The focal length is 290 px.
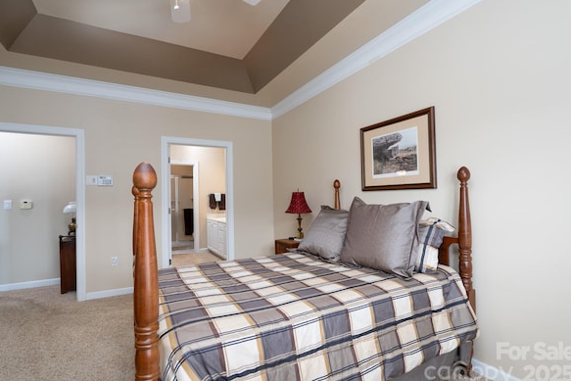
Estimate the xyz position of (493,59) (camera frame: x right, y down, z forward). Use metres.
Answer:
(1.34, -0.85, 1.86)

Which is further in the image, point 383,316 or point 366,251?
point 366,251

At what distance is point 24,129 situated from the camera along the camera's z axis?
3243mm

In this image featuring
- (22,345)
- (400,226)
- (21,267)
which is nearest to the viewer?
(400,226)

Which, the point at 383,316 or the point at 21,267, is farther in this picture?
the point at 21,267

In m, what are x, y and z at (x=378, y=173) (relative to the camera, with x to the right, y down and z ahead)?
(0.86, -0.15, 2.66)

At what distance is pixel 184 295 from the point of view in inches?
58.6

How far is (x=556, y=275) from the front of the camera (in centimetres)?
159

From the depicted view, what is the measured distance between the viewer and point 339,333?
4.30ft

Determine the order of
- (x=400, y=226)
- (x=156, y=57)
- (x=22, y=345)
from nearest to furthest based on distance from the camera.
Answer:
(x=400, y=226) < (x=22, y=345) < (x=156, y=57)

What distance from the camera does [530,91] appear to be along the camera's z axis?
5.55 ft

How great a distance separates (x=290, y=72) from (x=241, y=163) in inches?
64.7

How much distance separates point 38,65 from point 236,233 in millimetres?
3054

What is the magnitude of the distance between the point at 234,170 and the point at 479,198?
3.24 metres

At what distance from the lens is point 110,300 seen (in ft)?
11.3

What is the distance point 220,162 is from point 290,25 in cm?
438

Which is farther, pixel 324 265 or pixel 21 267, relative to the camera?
pixel 21 267

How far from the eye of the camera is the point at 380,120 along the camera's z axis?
8.69 feet

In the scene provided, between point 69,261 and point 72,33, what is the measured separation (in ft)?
8.94

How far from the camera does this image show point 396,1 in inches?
83.8

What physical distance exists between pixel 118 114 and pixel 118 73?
55 cm

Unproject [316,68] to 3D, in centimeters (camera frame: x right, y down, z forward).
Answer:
(35, -136, 317)

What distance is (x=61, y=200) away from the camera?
13.7 ft
